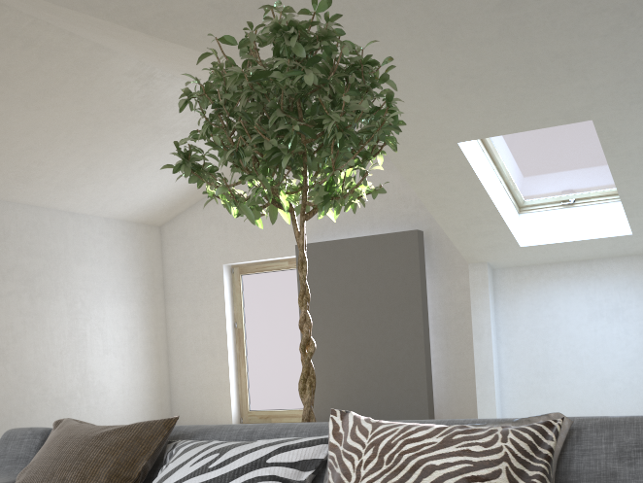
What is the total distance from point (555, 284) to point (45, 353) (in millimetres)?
5693

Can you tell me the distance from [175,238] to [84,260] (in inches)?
61.8

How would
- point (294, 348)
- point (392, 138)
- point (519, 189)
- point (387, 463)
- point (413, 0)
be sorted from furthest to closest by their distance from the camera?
point (294, 348), point (519, 189), point (413, 0), point (392, 138), point (387, 463)

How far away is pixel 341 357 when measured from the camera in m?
10.2

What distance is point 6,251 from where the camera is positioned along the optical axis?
31.5 feet

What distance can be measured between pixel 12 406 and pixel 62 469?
7.51 m

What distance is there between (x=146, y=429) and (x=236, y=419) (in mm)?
9081

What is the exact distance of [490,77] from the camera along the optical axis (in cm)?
616

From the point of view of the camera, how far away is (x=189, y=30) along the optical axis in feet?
20.2

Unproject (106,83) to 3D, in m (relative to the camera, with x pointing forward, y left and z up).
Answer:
(8.41, 2.01, 1.46)

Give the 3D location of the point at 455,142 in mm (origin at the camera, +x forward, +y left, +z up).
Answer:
(6924, -1057, 775)

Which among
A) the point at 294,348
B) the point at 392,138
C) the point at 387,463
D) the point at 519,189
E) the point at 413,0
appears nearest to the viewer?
the point at 387,463

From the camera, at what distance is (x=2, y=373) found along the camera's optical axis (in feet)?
30.5

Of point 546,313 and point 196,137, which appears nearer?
point 196,137

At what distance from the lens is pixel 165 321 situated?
1182 centimetres

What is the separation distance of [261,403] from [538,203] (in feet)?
15.8

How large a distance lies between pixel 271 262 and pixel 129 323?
1984 mm

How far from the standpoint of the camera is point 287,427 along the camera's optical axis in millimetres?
2372

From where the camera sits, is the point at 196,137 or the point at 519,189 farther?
the point at 519,189

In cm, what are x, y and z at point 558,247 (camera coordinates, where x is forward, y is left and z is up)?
(826, -228, -5)

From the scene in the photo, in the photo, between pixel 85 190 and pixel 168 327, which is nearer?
pixel 85 190

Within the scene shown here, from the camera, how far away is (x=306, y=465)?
2149 mm

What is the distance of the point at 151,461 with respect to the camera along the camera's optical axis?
7.89 feet
